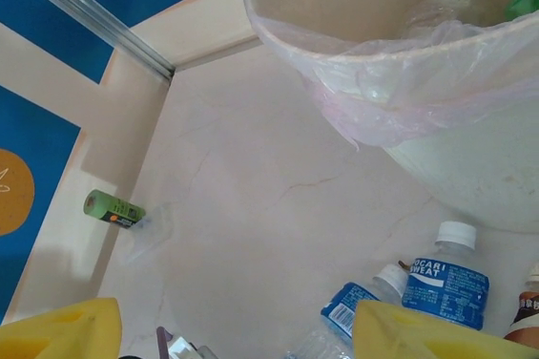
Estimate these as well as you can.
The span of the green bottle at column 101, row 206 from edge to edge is 4.5 cm.
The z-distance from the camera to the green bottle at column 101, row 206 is 67.3 cm.
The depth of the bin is 15.6 cm.
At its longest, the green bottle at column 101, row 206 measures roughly 10.3 cm.
